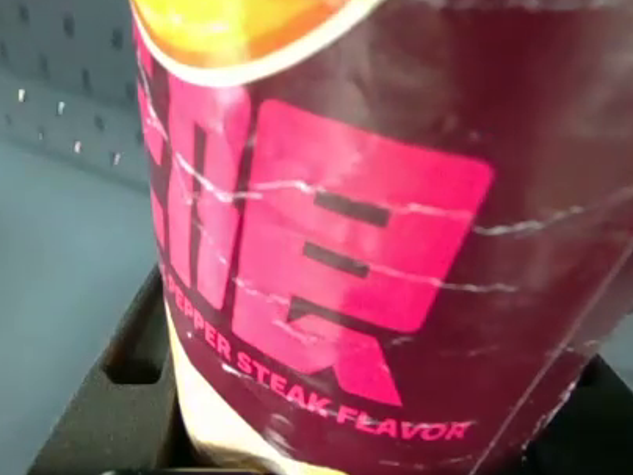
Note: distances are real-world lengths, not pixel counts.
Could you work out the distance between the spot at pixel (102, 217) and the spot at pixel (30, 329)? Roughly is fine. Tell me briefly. ~8 cm
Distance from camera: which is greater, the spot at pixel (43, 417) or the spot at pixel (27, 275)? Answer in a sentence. The more distant is the spot at pixel (27, 275).
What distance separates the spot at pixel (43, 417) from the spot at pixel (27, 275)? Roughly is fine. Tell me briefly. Around 9 cm.
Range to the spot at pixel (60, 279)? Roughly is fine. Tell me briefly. About 28 cm.
